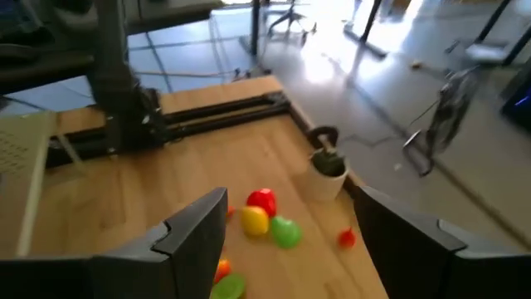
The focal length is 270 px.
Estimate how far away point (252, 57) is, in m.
2.674
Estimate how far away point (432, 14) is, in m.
4.106
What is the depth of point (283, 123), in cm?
68.7
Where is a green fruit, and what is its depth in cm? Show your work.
Pixel: (286, 232)
Endpoints: (270, 228), (300, 238)
Apparent span = √((300 - 270)² + (238 - 228)²) = 32 px
True span ≈ 5.4 cm
Depth = focal length × true span / apparent span = 270 × 5.4 / 32 = 45.6 cm
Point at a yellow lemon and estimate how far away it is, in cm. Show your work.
Pixel: (255, 219)
Endpoints: (254, 206), (254, 235)
Apparent span = 235 - 206 = 29 px
True span ≈ 4.8 cm
Depth = focal length × true span / apparent span = 270 × 4.8 / 29 = 44.7 cm
